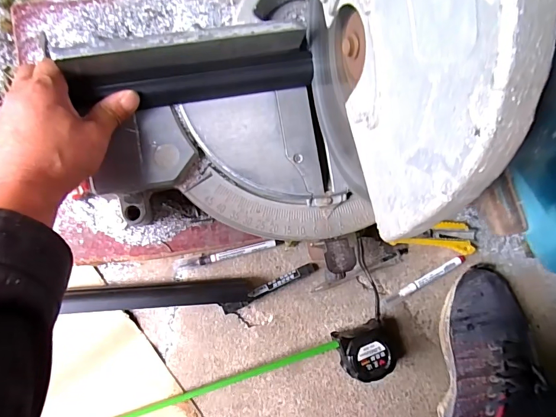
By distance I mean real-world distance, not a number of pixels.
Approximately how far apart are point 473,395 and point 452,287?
13.4 centimetres

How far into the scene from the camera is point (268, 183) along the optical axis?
401 millimetres

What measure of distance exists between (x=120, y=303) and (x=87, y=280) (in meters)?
0.056

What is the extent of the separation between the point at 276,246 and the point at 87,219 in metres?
0.235

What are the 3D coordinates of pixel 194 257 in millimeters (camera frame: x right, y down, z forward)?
(-106, 61, 479)

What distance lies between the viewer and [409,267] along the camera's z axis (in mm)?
550

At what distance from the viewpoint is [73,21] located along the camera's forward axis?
43.1cm

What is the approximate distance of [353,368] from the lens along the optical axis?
491mm

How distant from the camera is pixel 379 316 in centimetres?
51.7

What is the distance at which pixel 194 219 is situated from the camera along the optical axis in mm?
457

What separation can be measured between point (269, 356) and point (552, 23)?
0.452 m

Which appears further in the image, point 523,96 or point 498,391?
point 498,391

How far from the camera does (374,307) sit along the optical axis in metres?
0.538

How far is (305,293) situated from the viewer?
0.517 m

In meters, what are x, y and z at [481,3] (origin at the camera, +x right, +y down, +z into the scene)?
(0.083, -0.084, 0.167)

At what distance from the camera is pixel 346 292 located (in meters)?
0.531

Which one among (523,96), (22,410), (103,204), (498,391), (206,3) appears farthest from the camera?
(498,391)

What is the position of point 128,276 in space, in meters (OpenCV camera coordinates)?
(-0.189, 0.086, 0.469)

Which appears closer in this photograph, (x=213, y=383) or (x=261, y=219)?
(x=261, y=219)

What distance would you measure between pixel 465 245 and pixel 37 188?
0.522 meters

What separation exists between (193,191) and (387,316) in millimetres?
320

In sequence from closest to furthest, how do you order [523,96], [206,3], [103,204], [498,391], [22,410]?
[523,96] < [22,410] < [206,3] < [103,204] < [498,391]

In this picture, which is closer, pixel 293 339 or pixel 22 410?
pixel 22 410
